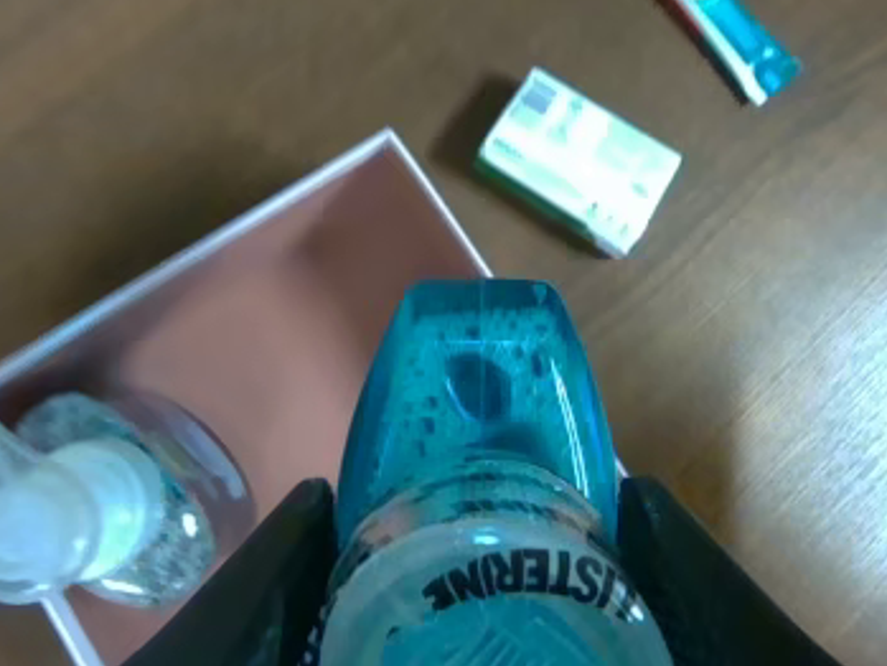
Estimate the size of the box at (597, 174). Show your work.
True size ≈ 8.4 cm
Opposite edges: (505, 114), (652, 210)
Size in the image = √((652 − 505)² + (210 − 114)²) = 176 px
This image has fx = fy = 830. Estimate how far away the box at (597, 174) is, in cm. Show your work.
Depth = focal length × true size ÷ size in the image = 830 × 8.4 ÷ 176 = 39.6 cm
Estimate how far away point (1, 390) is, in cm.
30.5
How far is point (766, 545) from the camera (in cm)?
39.7
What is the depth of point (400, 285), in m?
0.40
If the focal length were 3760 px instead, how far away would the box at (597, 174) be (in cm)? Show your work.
Depth = focal length × true size ÷ size in the image = 3760 × 8.4 ÷ 176 = 179.5 cm
